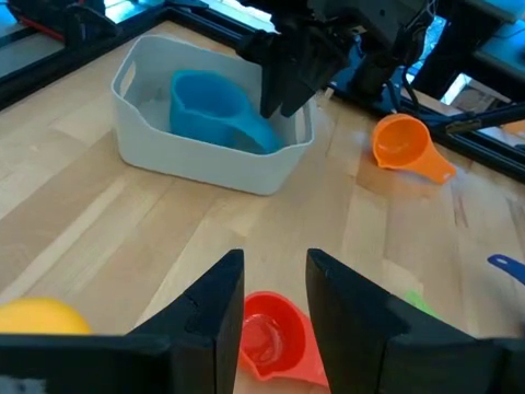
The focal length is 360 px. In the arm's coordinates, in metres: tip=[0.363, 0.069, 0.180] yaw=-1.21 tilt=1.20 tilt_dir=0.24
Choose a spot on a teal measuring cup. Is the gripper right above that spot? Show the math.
Teal measuring cup: pixel (209, 104)
Where the gripper would land: below the image
Offset right in the image ≈ -0.015 m
Offset up in the image ≈ 0.307 m
Image right, in the arm's axes = (cos(yaw), sin(yaw)) = (cos(-1.21), sin(-1.21)) = (0.353, -0.936)
Image up, in the arm's axes = (-sin(yaw), cos(yaw)) = (0.936, 0.353)
Move = offset right × image right + offset up × image up = -0.015 × (0.353, -0.936) + 0.307 × (0.936, 0.353) = (0.282, 0.122) m
New position = tip + move = (0.363, 0.069) + (0.282, 0.122) = (0.645, 0.191) m
Length of the move = √(0.282² + 0.122²) = 0.307 m
Lined up (within 0.02 m)? 0.307 ≥ 0.02, so no
